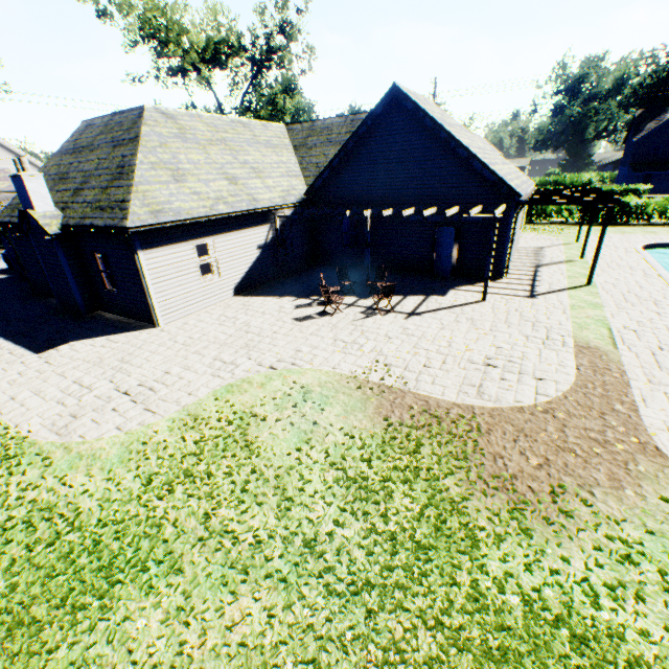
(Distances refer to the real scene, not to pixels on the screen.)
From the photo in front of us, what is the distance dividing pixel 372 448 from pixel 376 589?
7.26 feet

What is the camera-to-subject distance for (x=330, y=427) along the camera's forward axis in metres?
6.71

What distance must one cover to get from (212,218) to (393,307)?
24.7 feet

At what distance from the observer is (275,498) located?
5.28 metres

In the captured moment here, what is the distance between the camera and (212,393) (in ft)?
26.2

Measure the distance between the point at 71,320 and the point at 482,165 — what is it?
17206 mm

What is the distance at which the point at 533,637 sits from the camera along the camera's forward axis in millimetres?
3539

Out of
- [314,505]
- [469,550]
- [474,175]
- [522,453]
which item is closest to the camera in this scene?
[469,550]

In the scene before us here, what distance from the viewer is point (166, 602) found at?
403 cm

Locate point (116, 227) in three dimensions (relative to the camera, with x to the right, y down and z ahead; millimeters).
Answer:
(-6821, -3353, 10469)

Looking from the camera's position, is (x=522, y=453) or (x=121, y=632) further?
(x=522, y=453)

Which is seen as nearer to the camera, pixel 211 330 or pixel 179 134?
pixel 211 330

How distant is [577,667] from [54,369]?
12.3 m

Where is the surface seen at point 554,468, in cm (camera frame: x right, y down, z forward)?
(362, 221, 550)

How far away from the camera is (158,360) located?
381 inches

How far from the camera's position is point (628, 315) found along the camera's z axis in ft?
35.3

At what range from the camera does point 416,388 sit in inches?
305

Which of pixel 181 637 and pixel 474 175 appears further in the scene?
pixel 474 175

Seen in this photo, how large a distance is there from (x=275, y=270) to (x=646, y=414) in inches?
569

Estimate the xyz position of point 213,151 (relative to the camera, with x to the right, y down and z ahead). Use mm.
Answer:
(-5648, -8582, 15648)

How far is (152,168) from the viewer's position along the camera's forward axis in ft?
41.0

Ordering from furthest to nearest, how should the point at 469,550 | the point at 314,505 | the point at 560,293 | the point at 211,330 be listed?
the point at 560,293
the point at 211,330
the point at 314,505
the point at 469,550

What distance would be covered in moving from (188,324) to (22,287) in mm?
13187
